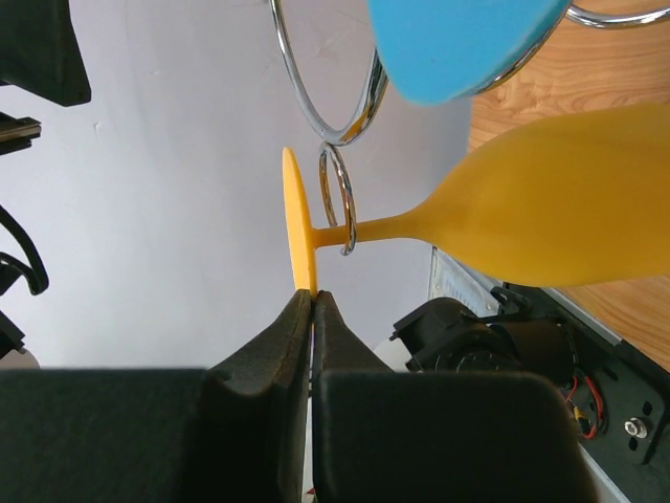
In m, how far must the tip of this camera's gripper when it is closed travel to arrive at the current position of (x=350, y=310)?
0.553

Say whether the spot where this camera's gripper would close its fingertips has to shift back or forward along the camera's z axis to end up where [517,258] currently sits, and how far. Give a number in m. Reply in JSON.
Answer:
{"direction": "back", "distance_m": 0.025}

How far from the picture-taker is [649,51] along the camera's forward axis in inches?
10.77

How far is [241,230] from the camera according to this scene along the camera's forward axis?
23.72 inches

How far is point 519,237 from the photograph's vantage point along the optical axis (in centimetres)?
12.1

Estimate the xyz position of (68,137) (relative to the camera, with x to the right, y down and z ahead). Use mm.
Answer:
(-334, -141, 512)

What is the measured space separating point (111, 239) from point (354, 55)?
42.2cm

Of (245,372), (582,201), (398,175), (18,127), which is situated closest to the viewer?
(245,372)

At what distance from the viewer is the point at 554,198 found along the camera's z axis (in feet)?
0.378

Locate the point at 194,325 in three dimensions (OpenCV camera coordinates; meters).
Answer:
(-0.223, 0.124, 0.659)

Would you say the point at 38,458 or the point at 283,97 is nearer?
the point at 38,458

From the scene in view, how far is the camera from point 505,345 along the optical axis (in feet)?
1.055

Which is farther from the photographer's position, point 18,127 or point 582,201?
point 18,127

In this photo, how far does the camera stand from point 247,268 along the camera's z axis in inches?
24.84

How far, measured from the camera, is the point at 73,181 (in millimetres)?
535

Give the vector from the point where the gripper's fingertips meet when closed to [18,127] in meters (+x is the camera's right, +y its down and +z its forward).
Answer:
(-0.173, -0.089, 0.081)

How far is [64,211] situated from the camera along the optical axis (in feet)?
1.802

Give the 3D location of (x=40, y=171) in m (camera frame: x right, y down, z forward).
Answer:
(-0.378, -0.100, 0.522)

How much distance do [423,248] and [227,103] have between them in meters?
0.370

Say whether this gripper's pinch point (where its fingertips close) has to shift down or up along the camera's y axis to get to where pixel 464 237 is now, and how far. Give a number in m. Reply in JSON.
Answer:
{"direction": "up", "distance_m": 0.023}

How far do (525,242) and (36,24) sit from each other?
27.6 centimetres

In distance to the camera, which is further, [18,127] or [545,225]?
[18,127]

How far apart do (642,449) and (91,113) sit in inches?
25.61

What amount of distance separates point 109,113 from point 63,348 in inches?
15.03

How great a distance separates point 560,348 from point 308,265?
300 mm

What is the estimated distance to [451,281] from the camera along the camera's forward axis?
1.988 feet

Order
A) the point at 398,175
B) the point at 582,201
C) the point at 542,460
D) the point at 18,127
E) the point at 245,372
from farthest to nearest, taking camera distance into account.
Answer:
the point at 398,175, the point at 18,127, the point at 582,201, the point at 245,372, the point at 542,460
